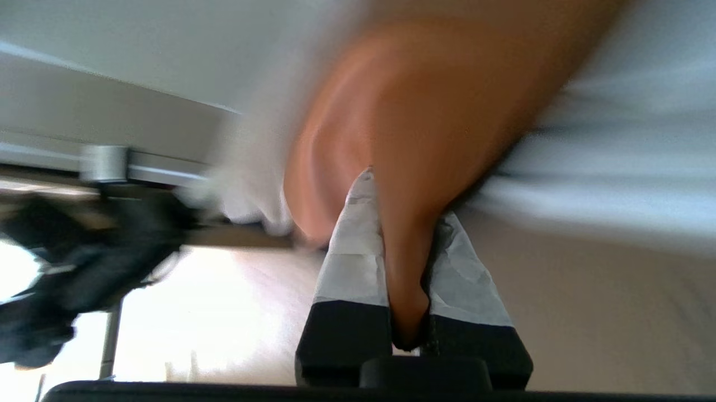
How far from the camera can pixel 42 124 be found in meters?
0.419

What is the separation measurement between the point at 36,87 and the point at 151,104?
11.5cm

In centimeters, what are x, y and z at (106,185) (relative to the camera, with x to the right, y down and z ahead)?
(-27.5, -1.8, 38.8)

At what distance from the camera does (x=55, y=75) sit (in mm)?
414

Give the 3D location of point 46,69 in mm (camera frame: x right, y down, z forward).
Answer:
(-360, -152, 408)

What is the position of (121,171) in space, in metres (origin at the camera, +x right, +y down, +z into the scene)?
(-0.256, -0.032, 0.383)

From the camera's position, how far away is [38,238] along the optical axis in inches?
12.92

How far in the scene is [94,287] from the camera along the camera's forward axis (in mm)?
362

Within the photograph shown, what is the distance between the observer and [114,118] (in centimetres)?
45.5

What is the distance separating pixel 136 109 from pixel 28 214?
0.634 feet

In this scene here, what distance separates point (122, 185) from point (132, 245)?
7.0 centimetres

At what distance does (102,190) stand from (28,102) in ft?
0.474

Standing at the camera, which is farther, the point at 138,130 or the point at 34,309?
the point at 138,130

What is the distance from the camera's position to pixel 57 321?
35.5cm

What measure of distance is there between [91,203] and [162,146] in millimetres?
142

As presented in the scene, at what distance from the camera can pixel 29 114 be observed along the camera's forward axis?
411 mm

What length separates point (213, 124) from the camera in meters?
0.524

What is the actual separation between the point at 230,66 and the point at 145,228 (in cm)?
25.7

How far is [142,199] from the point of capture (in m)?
0.382
